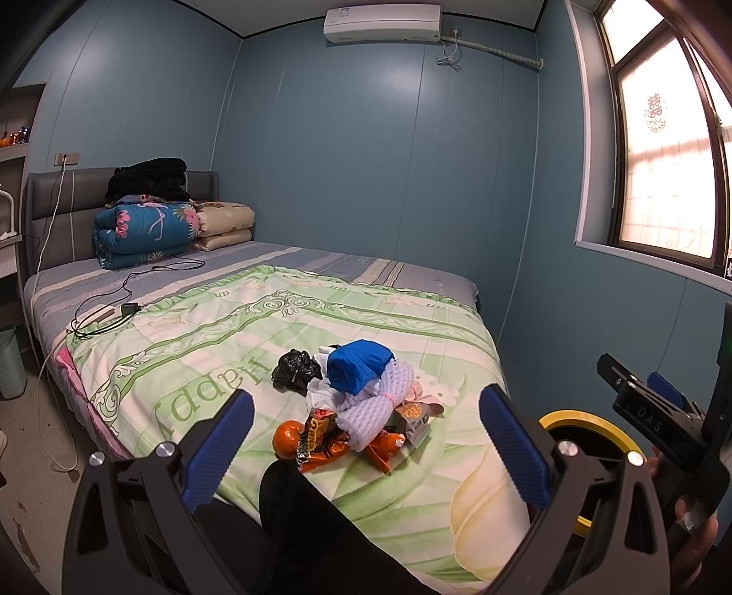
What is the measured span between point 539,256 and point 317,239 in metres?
1.56

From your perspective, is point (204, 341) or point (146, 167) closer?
point (204, 341)

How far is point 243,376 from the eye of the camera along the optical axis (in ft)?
1.55

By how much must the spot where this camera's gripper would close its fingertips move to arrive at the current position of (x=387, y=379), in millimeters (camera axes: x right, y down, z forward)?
(28, 56, 239)

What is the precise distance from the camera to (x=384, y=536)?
0.24 metres

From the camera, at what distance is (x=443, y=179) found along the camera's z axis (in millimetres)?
1707

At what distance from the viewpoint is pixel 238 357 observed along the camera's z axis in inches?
21.11

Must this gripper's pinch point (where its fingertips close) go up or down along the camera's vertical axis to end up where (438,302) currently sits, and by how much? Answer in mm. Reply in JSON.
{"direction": "up", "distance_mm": 67}

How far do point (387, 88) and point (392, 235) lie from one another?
1162 mm

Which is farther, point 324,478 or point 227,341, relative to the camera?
point 227,341

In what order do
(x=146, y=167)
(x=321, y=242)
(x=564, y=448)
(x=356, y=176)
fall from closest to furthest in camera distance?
(x=564, y=448) < (x=146, y=167) < (x=356, y=176) < (x=321, y=242)

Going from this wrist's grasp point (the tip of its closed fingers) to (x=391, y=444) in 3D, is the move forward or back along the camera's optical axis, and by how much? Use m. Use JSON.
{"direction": "forward", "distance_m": 0.182}

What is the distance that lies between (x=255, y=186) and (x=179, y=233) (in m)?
0.97

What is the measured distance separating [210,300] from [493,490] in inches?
33.75

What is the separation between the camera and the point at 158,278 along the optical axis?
1.03 meters

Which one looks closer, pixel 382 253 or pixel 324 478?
pixel 324 478

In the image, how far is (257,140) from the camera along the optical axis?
1975mm

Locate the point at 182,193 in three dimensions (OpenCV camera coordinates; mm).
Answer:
(-1172, -752, 1396)

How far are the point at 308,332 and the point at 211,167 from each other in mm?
2488

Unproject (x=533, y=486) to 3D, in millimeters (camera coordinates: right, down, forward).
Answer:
(52, 54, 63)

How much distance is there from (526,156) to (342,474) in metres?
2.05

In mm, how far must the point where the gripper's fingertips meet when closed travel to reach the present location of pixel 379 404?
207

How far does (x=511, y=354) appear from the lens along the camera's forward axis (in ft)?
5.05

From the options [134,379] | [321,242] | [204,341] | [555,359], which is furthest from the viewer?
[321,242]

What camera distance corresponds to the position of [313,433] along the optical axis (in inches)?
11.66

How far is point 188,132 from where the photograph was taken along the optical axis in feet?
5.69

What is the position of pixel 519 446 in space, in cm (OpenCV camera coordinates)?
(5.1, 4.5, 7.6)
